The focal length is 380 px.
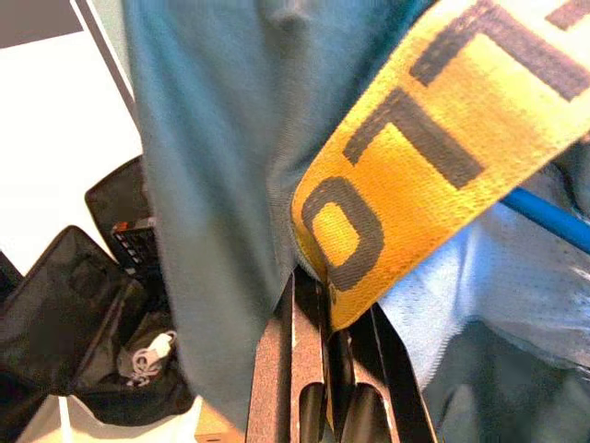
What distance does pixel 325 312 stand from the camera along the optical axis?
7.6 centimetres

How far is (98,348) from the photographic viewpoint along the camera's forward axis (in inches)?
40.64

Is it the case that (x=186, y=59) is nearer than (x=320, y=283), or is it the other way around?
(x=320, y=283)

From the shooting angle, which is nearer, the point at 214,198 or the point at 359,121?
the point at 359,121

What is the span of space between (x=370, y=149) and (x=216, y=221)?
0.073 m

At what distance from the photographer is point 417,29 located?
0.199ft

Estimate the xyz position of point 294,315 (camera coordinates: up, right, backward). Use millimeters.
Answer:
(-19, 0, -74)

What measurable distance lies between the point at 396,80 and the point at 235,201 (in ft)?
0.230

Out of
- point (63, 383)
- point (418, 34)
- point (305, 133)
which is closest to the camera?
point (418, 34)

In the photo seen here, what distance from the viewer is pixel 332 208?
2.84 inches

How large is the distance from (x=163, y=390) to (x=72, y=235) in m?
0.499

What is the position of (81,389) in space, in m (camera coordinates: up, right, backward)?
(-0.441, -0.555, -0.952)

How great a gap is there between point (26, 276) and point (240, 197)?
3.465 feet

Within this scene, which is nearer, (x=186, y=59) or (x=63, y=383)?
(x=186, y=59)

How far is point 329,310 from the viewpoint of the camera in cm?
7.8

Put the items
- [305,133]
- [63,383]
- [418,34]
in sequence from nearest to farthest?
[418,34]
[305,133]
[63,383]

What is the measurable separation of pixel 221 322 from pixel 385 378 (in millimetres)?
79

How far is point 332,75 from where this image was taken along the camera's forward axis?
0.266ft

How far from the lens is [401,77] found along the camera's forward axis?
0.062 m

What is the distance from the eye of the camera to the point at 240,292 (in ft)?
0.418

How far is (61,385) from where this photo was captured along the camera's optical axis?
0.950 meters

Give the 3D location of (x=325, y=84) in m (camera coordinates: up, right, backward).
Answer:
(0.030, 0.007, -0.083)
